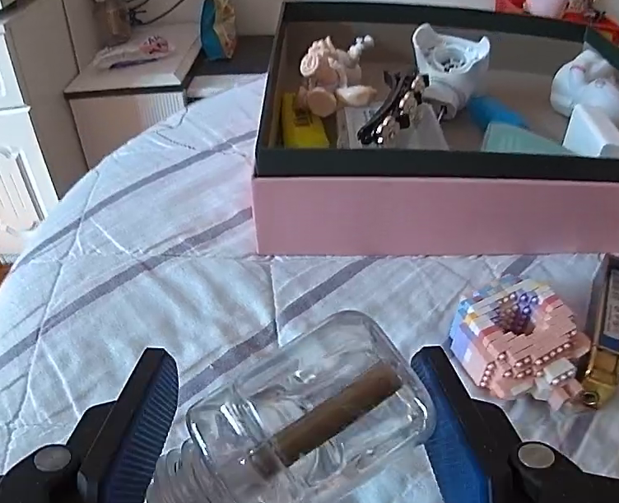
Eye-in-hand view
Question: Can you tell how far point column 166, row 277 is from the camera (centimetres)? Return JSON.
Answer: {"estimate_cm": 22.9}

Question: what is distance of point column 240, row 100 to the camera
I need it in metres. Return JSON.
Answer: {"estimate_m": 0.357}

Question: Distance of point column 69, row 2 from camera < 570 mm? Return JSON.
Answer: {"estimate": false}

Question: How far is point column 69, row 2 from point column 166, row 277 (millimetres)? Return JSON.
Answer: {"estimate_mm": 1097}

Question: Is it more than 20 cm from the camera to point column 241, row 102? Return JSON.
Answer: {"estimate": true}

